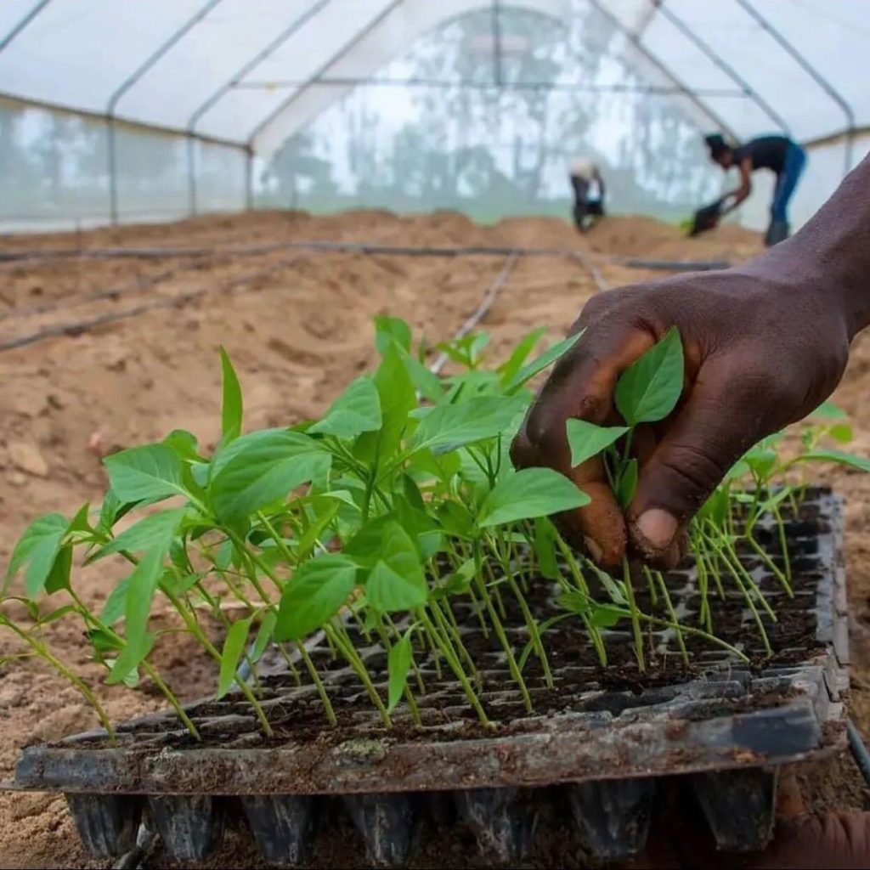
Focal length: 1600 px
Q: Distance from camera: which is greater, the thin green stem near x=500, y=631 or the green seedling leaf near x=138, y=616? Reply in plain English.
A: I'd go with the thin green stem.
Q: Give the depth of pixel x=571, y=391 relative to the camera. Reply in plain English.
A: Maybe 61.8 centimetres.
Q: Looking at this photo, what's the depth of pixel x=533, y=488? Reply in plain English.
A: 56.8 centimetres from the camera.
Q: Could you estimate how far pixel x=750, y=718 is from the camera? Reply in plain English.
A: 54.4 centimetres.
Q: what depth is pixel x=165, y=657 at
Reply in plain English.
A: The depth is 96.2 centimetres.
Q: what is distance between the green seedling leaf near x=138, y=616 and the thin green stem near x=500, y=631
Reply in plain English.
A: Looks like 16.5 centimetres.
